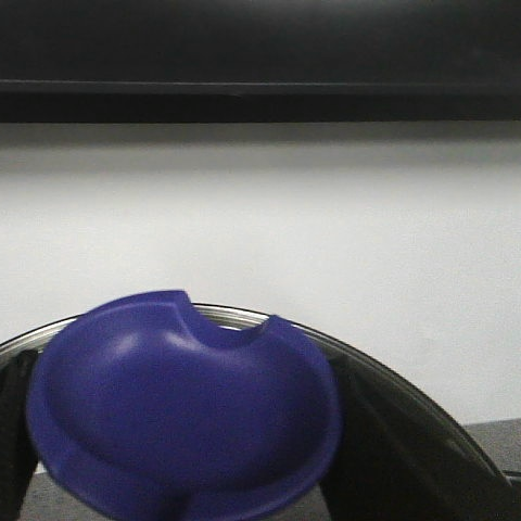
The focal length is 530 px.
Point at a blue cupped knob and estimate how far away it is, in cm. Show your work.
Position in the image: (168, 415)
Endpoints: (27, 405), (338, 405)
Apparent size = 338 - 27 = 311 px
Actual size: about 5.6 cm
Depth = focal length * actual size / apparent size = 530 * 5.6 / 311 = 9.5 cm
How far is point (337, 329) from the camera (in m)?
0.462
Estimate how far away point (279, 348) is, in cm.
11.3
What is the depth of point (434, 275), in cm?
46.0
